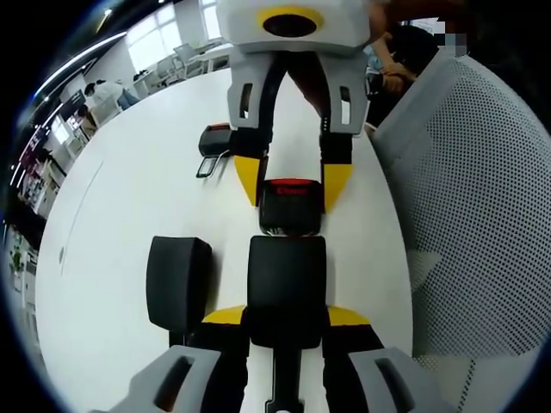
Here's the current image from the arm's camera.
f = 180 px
- Say the depth of the spot at (236, 76).
- ~105 millimetres
- distance camera the spot at (391, 283)
- ~130 millimetres
- Tell me the distance from the viewpoint to the spot at (276, 262).
- ~113 millimetres
- Estimate the camera's range to the spot at (245, 79).
- ~107 millimetres
- Where along the depth axis is the spot at (216, 321), counting from the camera?
- ~81 millimetres
- How much distance separates the camera from the spot at (340, 170)?
- ~131 millimetres
- Camera-to-spot at (131, 170) range?
- ~214 millimetres
